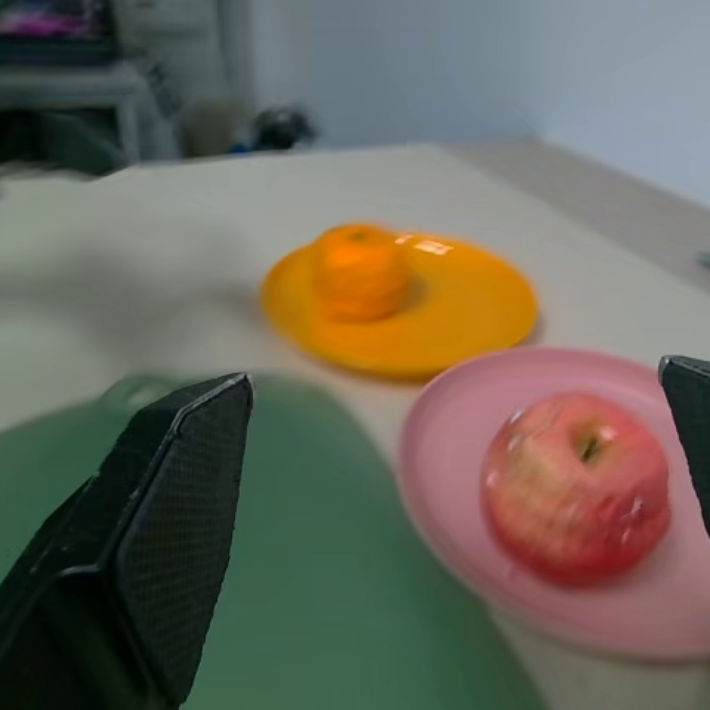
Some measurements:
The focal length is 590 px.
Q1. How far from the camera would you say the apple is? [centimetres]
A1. 23.7

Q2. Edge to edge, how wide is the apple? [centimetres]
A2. 7.8

